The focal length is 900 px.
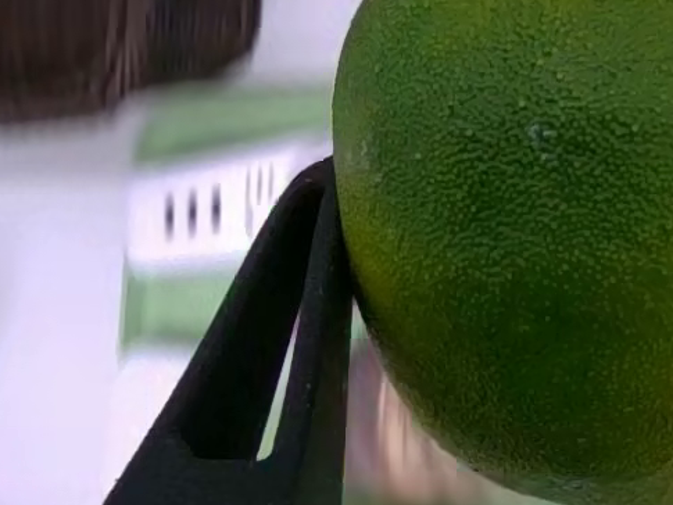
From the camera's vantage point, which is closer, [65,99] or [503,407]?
[503,407]

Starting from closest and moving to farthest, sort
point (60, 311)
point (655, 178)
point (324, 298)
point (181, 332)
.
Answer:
point (655, 178) → point (324, 298) → point (181, 332) → point (60, 311)

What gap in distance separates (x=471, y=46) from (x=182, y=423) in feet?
0.155

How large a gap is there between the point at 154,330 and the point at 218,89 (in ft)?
0.412

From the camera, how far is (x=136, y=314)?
48.5 centimetres

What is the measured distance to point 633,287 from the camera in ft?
0.287

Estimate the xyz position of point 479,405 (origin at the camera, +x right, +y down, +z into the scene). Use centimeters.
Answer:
(1.6, 1.7, 10.1)

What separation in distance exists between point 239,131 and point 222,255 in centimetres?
6.8

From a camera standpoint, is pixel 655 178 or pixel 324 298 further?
pixel 324 298

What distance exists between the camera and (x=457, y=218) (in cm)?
9.3

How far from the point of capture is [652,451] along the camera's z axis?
0.097 meters

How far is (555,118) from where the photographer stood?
0.283 ft

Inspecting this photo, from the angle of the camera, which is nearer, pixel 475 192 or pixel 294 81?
pixel 475 192

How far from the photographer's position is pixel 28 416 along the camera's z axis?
536 millimetres

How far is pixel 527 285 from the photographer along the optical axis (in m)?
0.091

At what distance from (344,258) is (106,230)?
411 millimetres

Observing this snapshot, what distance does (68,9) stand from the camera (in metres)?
0.512

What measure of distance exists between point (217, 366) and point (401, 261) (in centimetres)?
2.2

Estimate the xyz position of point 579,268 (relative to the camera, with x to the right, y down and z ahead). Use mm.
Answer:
(24, 2, 88)

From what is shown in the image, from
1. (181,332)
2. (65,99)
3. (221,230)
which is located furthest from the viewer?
(181,332)

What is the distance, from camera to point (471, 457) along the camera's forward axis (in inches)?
4.32

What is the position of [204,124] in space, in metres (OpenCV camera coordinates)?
(-0.062, -0.063, 0.460)

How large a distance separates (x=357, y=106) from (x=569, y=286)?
0.106 feet
